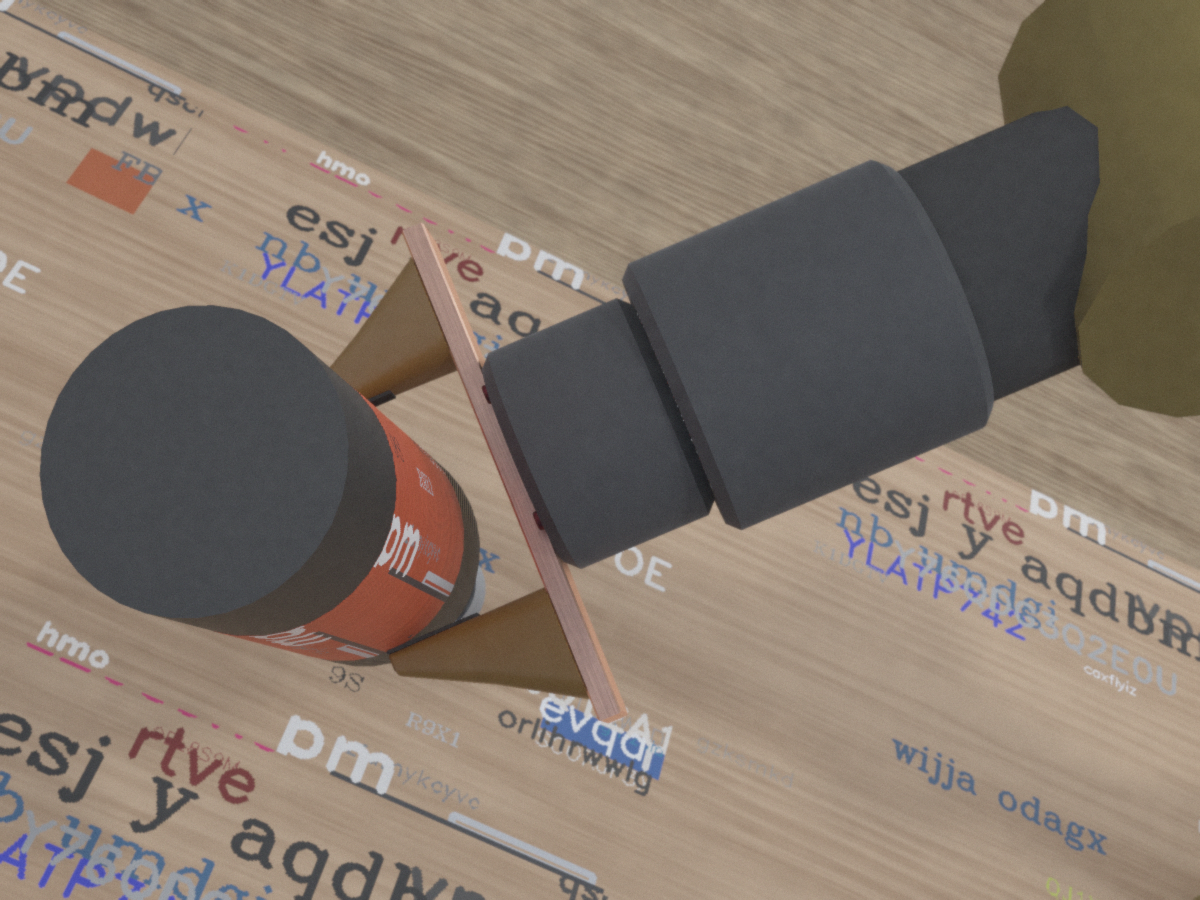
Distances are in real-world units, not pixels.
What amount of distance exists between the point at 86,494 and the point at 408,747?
0.40 meters

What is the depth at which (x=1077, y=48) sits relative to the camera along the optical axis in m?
0.43

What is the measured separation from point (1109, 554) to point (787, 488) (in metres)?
0.58

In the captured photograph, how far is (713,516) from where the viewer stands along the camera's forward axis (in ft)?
2.82

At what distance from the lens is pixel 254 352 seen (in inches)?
13.31

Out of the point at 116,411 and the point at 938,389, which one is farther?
the point at 938,389

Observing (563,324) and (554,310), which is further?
(554,310)

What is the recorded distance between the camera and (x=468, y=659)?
0.43m

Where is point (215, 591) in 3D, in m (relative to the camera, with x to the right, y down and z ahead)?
(-0.071, 0.026, 0.330)

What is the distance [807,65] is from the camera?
263.5 cm

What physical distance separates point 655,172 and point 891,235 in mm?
1966

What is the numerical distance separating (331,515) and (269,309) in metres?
0.52

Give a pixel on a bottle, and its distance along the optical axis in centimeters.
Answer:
[253,492], 33.3 centimeters

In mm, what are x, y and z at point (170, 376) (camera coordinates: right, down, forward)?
(-82, -14, 339)

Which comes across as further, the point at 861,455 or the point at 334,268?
the point at 334,268

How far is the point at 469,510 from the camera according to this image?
462 millimetres

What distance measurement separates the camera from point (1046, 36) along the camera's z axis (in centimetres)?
44.3

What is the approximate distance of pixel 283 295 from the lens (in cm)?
83.7
